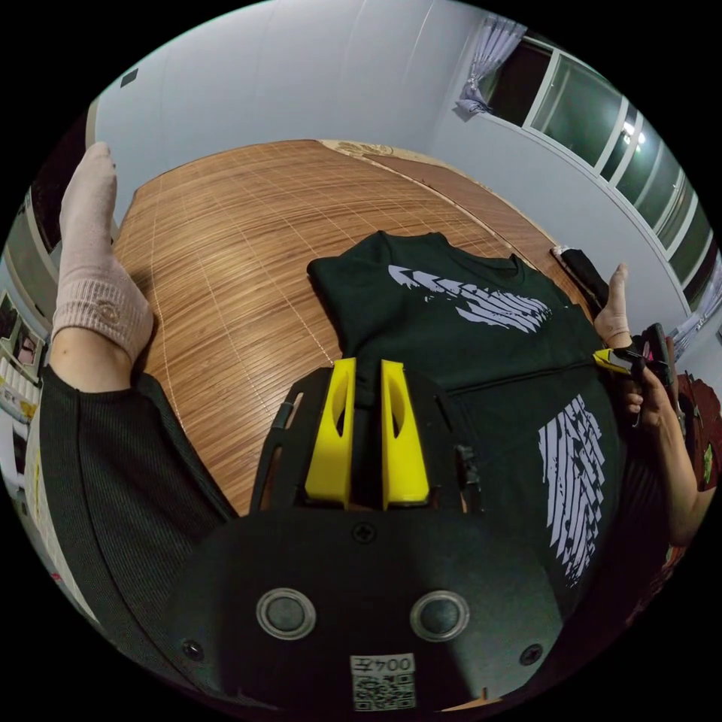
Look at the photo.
Operator: For this image, is pixel (414,226) less than 70 centimetres away from the camera? Yes or no?
Robot: yes
Operator: Distance of pixel (372,325) relative to pixel (277,264)? Tell me briefly.
Robot: They're about 15.5 centimetres apart.
Operator: Can you tell how far pixel (372,325) is from the camera? Tell me briefly.
Robot: 21.2 centimetres, roughly.
Operator: Please report the distance between the lens and pixel (244,440). Tell me briefly.
Robot: Depth: 15.2 centimetres.
Operator: What's the camera depth reading for pixel (439,271)? Tell me briefly.
Robot: Its depth is about 29.2 centimetres.
